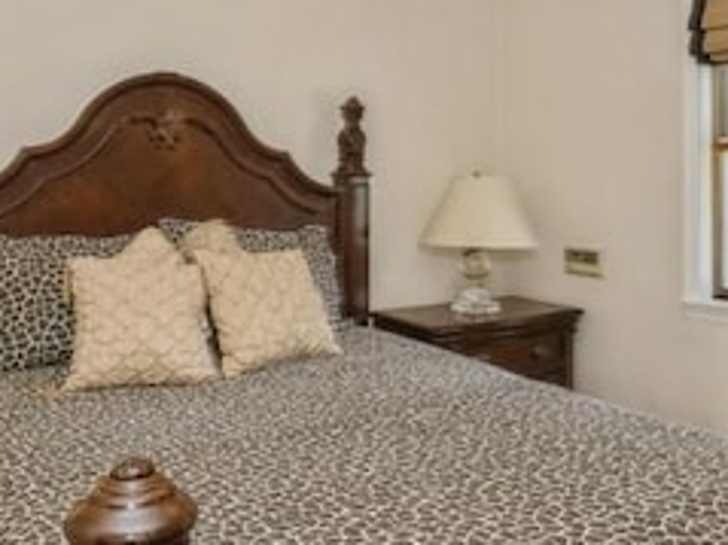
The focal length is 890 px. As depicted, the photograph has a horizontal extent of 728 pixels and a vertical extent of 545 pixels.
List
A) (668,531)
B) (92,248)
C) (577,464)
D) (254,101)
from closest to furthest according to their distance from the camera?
(668,531), (577,464), (92,248), (254,101)

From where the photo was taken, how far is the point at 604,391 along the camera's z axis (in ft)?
11.7

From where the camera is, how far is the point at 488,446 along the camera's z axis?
6.18 feet

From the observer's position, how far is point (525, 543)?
4.57ft

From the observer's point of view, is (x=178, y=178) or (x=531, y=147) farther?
(x=531, y=147)

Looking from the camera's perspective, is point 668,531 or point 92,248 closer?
point 668,531

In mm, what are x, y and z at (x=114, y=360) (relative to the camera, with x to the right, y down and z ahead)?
(-656, 222, 2419)

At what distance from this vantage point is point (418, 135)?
378 centimetres

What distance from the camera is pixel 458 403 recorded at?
222 centimetres

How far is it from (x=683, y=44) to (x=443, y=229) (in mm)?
1137

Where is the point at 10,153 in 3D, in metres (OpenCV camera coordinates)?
(-1.14, -0.40, 2.90)

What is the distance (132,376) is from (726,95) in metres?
2.22

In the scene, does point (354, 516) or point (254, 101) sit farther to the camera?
point (254, 101)

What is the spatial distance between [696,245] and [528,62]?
1.16 metres

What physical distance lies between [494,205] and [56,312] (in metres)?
1.68

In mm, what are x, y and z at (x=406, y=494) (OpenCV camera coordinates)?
(78, 381, 1610)

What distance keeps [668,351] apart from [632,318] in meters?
0.20

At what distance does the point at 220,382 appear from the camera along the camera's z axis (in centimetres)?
248

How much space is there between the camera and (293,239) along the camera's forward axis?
3.12 metres

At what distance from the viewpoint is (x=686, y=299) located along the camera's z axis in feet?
10.5

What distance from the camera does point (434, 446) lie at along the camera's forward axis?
74.5 inches

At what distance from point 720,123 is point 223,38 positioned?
1840mm

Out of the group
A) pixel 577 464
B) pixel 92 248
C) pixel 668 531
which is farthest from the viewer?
pixel 92 248
